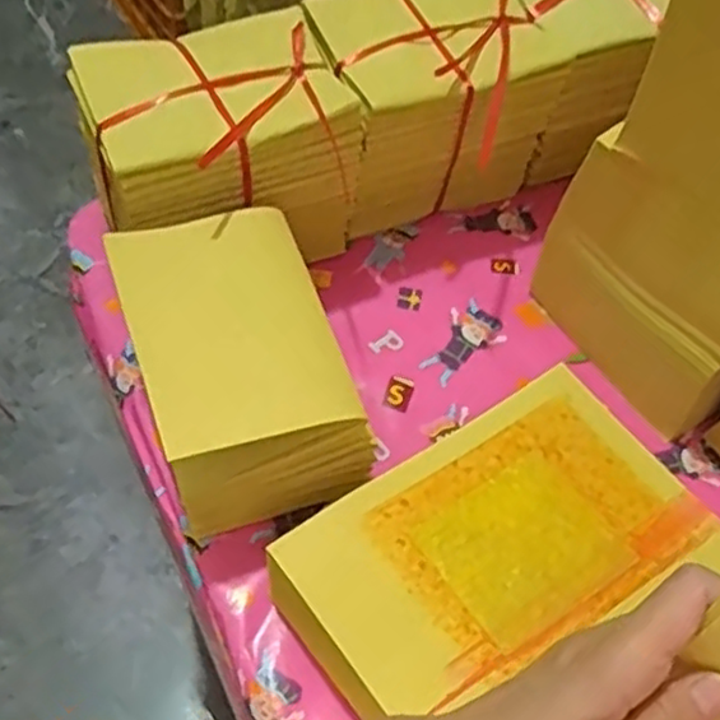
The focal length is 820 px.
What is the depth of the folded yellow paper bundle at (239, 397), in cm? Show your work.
Edges: (198, 220), (288, 512)
Physical span ≈ 19.2 cm
Span in pixels = √((288 - 198)² + (512 - 220)²) = 306 px
Distance from the camera = focal length · physical span / span in pixels = 820 · 19.2 / 306 = 51.5 cm
